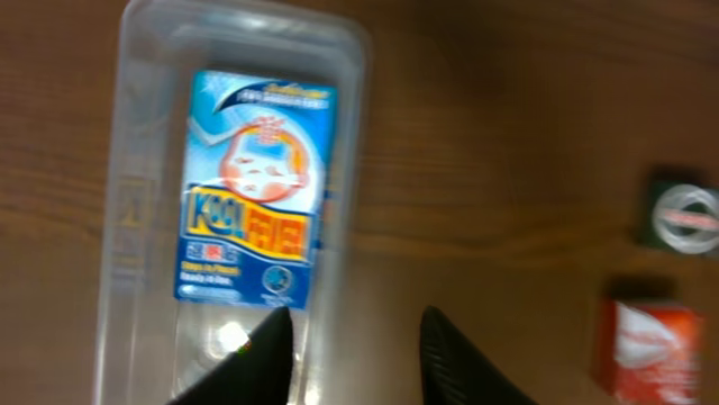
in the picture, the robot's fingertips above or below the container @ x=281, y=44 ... below
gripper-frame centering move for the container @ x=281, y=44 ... left: 6.3 cm, then up: 6.4 cm
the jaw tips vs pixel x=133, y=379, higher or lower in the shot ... higher
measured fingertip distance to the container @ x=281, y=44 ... 26.5 cm
